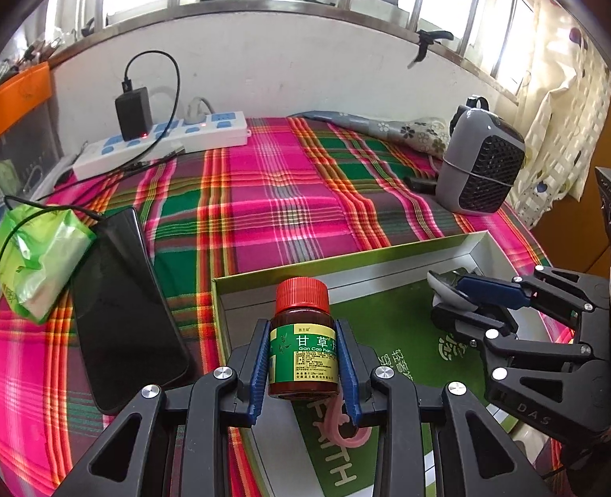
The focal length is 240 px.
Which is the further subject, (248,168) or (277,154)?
(277,154)

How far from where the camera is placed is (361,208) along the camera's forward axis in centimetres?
21.7

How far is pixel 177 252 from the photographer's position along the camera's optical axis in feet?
0.53

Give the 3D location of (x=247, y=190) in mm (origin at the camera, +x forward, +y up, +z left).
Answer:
(221, 55, 54)

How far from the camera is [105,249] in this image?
14.5cm

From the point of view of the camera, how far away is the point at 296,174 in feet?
0.83

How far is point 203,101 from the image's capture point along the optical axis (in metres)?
0.30

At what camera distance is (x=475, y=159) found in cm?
19.3

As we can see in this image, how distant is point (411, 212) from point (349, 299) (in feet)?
0.43

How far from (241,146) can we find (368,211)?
7.12 inches

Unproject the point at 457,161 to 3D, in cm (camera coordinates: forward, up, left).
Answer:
(20.8, 9.3, -15.8)

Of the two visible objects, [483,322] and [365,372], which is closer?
[365,372]

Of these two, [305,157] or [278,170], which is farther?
[305,157]

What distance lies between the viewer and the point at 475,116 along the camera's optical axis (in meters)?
0.17

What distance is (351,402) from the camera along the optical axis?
7.0cm

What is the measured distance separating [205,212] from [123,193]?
117mm

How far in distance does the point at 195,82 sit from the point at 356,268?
0.38m

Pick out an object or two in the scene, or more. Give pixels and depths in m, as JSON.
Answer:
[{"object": "green printed liner", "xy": [392, 324], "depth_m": 0.150}, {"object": "black smartphone", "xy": [123, 307], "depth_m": 0.122}, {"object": "pink plastic clip", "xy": [343, 430], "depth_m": 0.092}]
